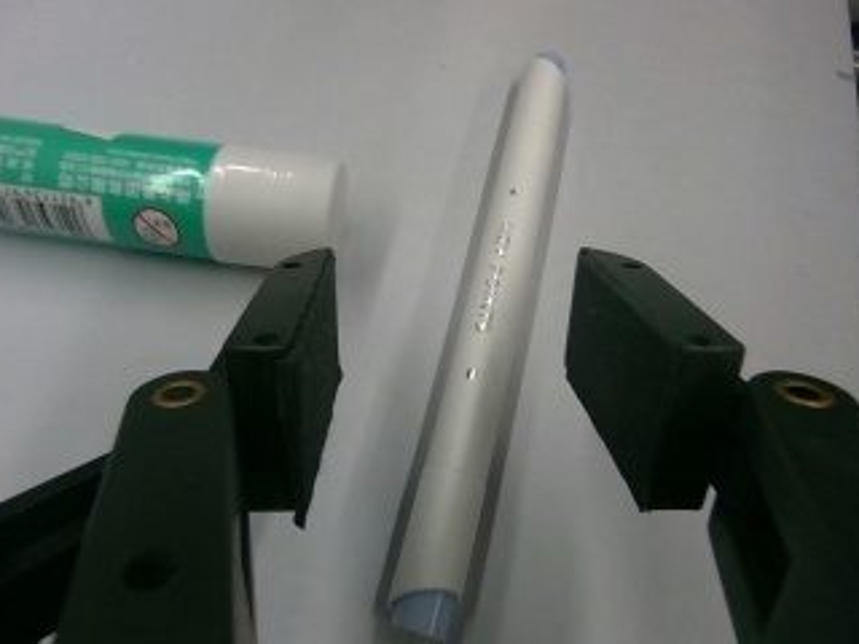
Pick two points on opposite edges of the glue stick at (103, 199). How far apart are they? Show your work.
Physical span ≈ 2.3 cm
Opposite edges: (98, 244), (111, 137)
Span in the image = √((111 − 98)² + (244 − 137)²) = 108 px
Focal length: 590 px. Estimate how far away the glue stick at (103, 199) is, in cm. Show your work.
Depth = focal length × physical span / span in the image = 590 × 2.3 / 108 = 12.6 cm
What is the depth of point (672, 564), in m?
0.115
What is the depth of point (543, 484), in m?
0.121
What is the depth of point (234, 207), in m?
0.120
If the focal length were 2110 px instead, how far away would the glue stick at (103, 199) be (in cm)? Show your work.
Depth = focal length × physical span / span in the image = 2110 × 2.3 / 108 = 44.9 cm
